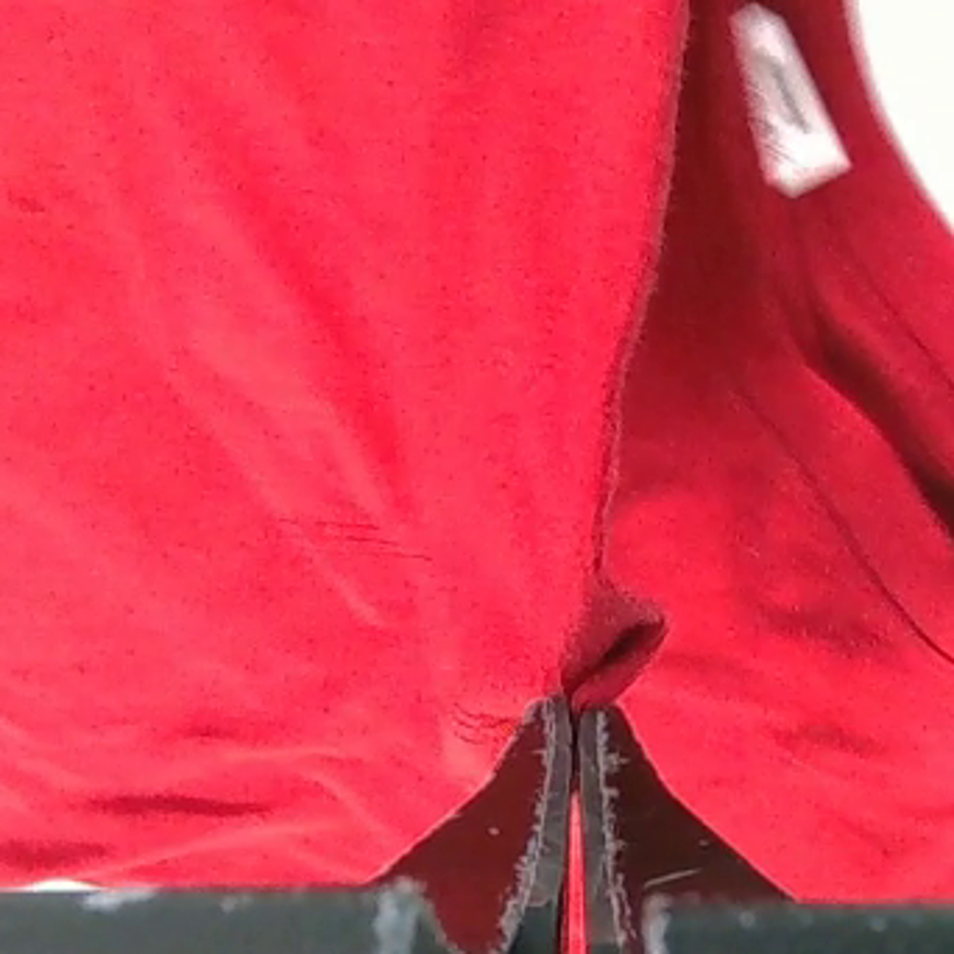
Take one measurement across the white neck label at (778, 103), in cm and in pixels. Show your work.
True span ≈ 3.0 cm
Opposite edges: (741, 14), (814, 186)
Apparent span = sqrt((814 - 741)^2 + (186 - 14)^2) = 187 px
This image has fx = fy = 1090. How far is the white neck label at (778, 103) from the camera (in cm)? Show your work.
Distance from the camera = focal length * true span / apparent span = 1090 * 3.0 / 187 = 17.5 cm
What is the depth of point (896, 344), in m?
0.199
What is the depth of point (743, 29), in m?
0.174
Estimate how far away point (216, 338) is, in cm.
25.5
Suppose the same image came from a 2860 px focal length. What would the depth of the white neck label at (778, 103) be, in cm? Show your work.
Distance from the camera = focal length * true span / apparent span = 2860 * 3.0 / 187 = 45.9 cm
